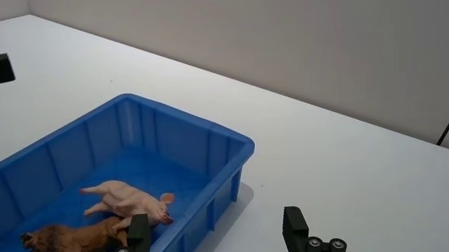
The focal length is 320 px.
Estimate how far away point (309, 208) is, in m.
0.344
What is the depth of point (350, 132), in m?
0.457
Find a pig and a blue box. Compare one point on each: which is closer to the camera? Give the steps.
Pig: pixel (124, 200), depth ~ 29.7 cm
Blue box: pixel (135, 139), depth ~ 40.6 cm
Comparison: 29.7 < 40.6
Answer: pig
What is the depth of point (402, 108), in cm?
45.0
